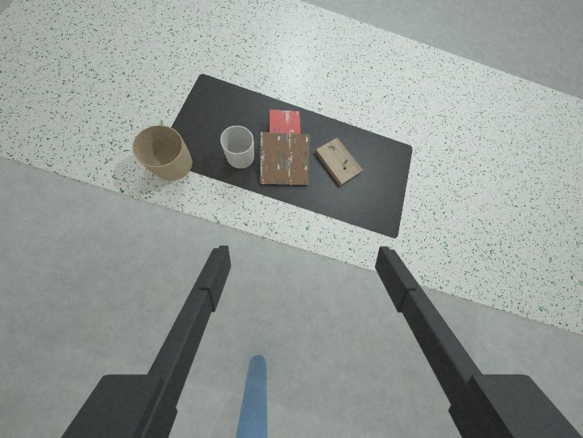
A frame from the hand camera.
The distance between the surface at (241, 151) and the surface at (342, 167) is 23 centimetres.
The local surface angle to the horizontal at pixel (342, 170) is 3 degrees.
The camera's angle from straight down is 16 degrees.
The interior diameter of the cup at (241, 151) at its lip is 6 centimetres.
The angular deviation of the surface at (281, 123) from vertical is 90 degrees.
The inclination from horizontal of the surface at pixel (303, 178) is 22 degrees.
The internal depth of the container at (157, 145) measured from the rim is 6 centimetres.
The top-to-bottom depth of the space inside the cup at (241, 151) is 6 centimetres.
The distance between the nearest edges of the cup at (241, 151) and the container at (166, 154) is 7 centimetres.
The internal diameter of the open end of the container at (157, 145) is 8 centimetres.
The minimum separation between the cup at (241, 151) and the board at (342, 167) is 14 centimetres.
